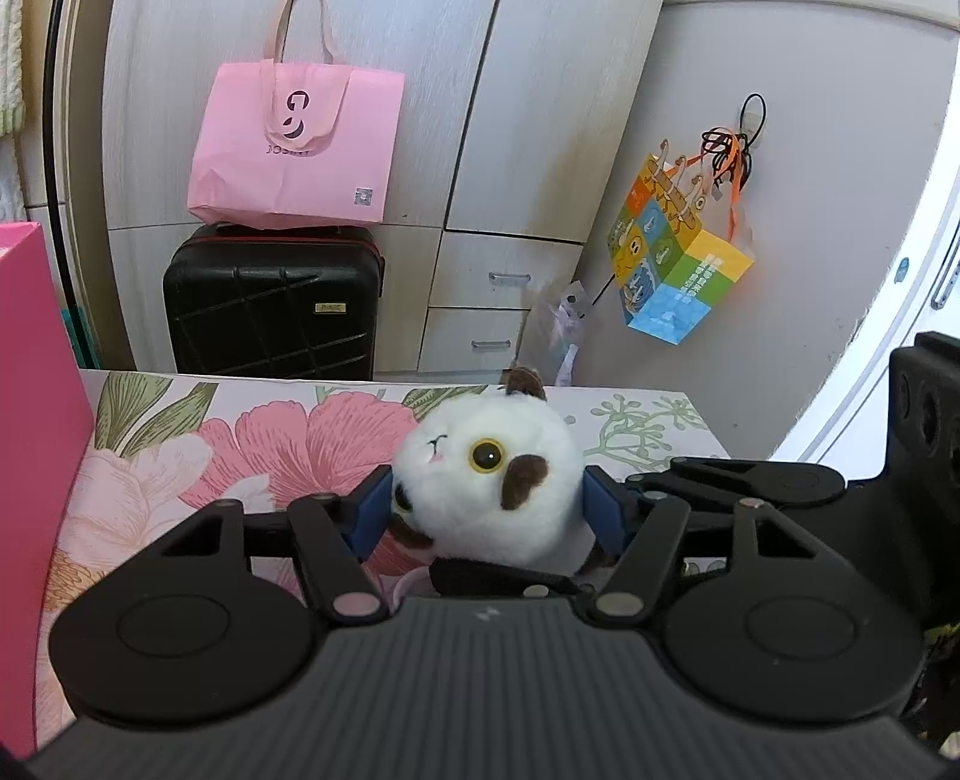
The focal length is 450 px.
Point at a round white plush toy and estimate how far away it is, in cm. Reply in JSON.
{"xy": [486, 480], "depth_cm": 12.9}
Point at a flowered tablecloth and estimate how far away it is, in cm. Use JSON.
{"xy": [281, 437], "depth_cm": 20.0}
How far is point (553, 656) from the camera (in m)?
0.049
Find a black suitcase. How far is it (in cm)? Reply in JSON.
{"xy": [270, 306], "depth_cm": 60.4}
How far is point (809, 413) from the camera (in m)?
0.479
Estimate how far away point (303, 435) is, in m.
0.205
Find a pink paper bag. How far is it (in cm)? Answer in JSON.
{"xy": [294, 143], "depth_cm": 56.1}
